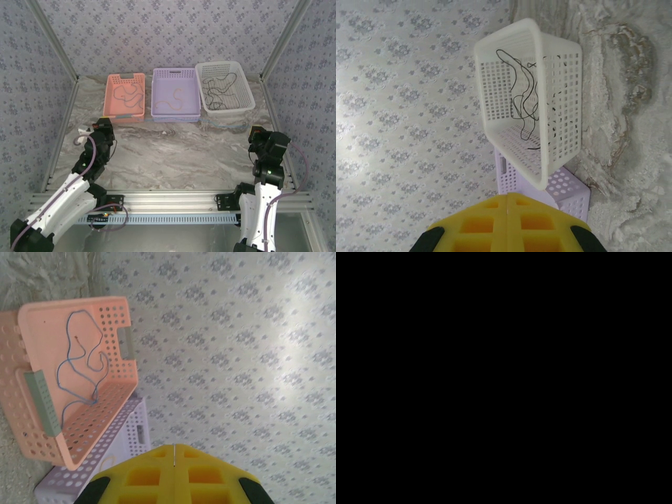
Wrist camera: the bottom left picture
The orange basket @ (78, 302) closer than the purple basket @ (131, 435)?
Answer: yep
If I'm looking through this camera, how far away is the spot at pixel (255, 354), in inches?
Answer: roughly 21.6 in
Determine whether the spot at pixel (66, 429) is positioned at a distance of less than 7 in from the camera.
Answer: nope
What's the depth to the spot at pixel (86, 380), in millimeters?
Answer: roughly 434 mm
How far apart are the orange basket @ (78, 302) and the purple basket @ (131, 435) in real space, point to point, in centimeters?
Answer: roughly 44.3 cm
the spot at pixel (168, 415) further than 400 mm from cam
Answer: yep
